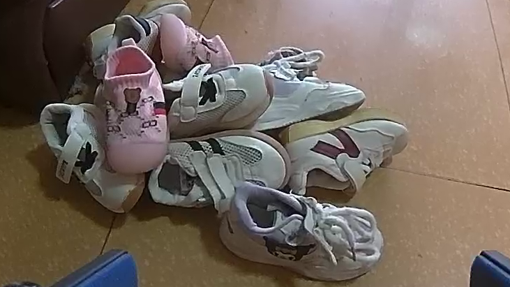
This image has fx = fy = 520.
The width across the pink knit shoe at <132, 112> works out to 2.4 in.
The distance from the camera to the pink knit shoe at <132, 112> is 19.2 in.
